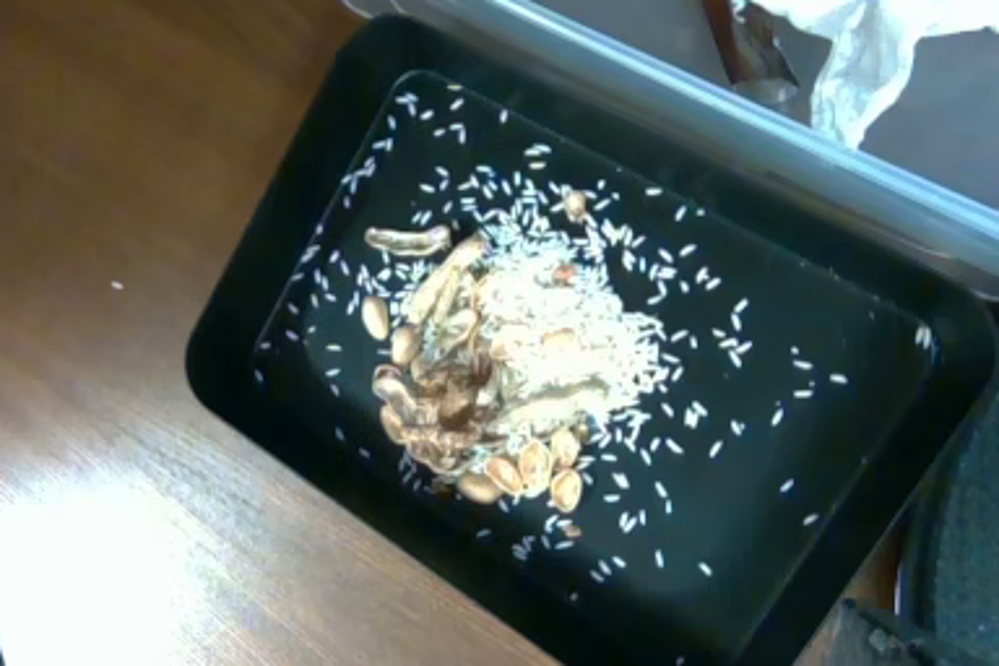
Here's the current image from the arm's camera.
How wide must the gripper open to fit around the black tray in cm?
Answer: 28.1cm
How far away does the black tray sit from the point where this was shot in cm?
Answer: 34.0cm
